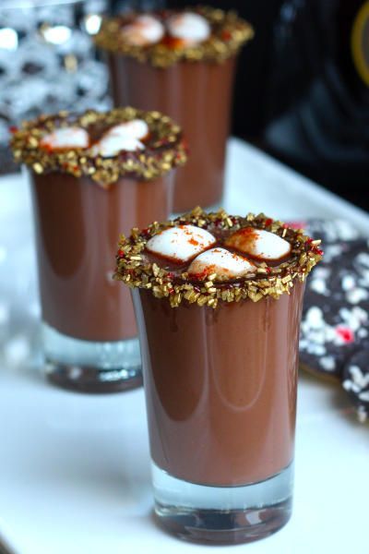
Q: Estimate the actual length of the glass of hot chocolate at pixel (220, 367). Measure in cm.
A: 8.1 centimetres
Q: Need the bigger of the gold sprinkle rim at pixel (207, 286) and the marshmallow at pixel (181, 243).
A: the gold sprinkle rim
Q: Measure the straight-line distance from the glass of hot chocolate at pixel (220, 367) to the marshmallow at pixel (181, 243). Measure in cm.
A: 3.3 centimetres
